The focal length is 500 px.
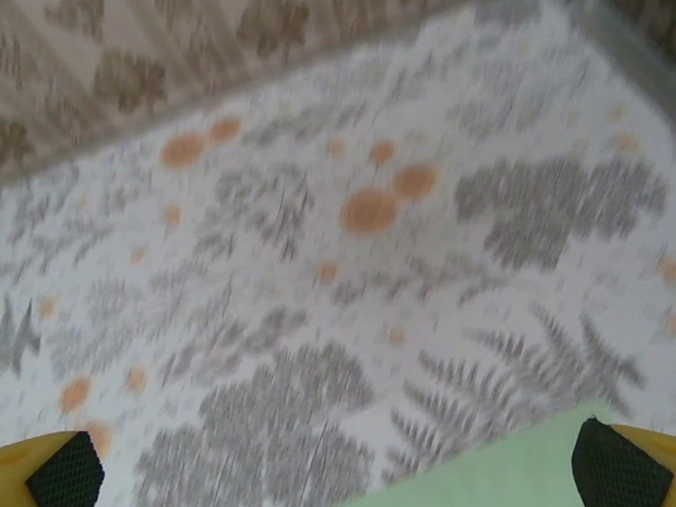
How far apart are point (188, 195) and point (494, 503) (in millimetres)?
306

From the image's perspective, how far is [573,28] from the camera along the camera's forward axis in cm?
40.3

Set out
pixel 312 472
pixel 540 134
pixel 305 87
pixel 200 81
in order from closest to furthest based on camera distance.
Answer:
pixel 312 472, pixel 540 134, pixel 305 87, pixel 200 81

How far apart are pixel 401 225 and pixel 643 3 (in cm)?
29.7

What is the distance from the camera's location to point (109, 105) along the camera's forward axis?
1.511ft

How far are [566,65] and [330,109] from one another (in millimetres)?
189

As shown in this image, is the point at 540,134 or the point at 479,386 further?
the point at 540,134

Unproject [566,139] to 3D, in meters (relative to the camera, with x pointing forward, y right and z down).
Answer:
(0.350, 0.162, -0.080)

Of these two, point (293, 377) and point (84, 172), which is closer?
point (293, 377)

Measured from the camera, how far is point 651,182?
0.320m

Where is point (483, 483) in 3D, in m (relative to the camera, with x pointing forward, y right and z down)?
(0.254, 0.076, 0.120)

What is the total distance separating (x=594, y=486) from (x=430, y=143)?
0.313 metres

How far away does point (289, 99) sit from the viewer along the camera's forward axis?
1.410 ft

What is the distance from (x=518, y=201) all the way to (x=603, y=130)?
84mm

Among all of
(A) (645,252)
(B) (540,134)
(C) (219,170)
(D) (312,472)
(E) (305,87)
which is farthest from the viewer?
(E) (305,87)

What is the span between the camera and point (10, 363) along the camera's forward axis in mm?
353

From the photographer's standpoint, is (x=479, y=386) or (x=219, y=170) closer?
(x=479, y=386)

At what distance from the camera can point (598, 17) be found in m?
0.438

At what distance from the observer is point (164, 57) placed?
1.445ft

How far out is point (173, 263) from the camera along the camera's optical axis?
36.8 cm

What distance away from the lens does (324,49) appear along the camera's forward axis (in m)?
0.459

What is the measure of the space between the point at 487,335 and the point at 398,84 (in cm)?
22.7

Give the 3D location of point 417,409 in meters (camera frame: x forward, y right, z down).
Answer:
(0.280, 0.045, 0.089)
